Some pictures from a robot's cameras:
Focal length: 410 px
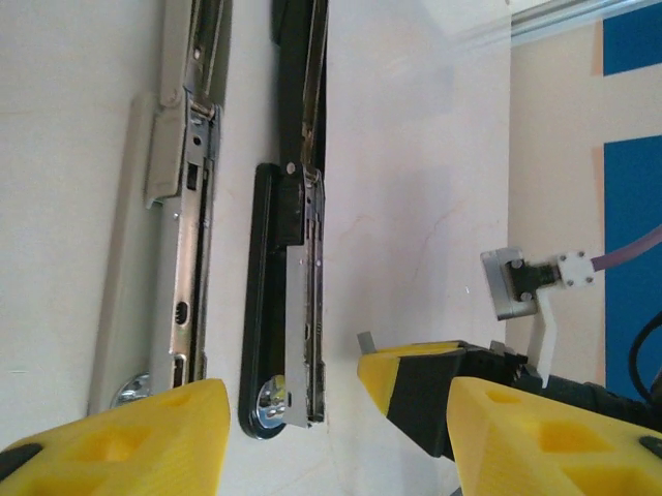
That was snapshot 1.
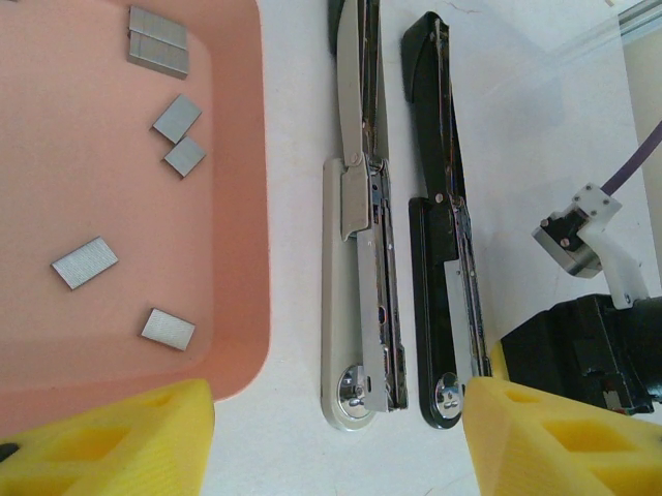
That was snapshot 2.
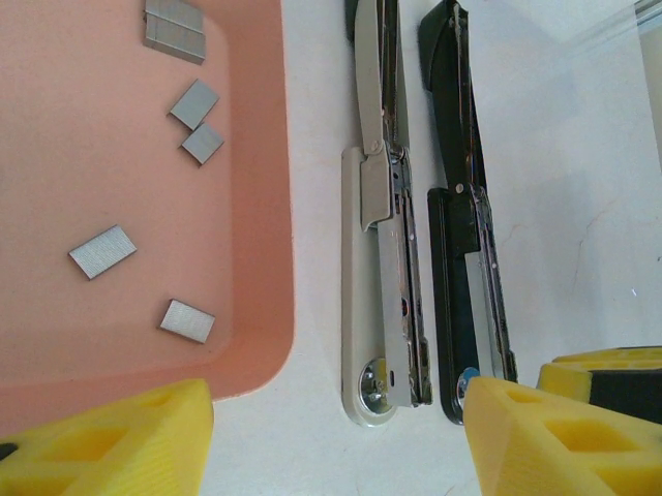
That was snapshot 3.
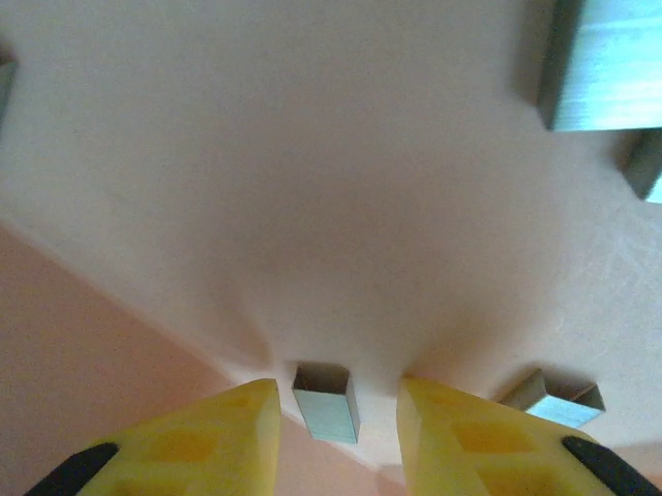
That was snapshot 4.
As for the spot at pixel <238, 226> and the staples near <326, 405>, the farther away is the staples near <326, 405>.
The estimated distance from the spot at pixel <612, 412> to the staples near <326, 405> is 0.06 m.
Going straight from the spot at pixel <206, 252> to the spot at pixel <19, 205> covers 0.03 m.
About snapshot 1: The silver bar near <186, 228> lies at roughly 0.16 m from the camera.
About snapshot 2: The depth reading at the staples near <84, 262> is 0.16 m.
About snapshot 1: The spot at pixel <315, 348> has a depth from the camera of 0.22 m.
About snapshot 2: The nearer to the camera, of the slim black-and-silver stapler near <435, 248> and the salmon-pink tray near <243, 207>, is the salmon-pink tray.
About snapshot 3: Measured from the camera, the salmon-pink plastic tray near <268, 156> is 0.17 m away.
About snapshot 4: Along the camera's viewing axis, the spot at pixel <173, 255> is 0.07 m out.
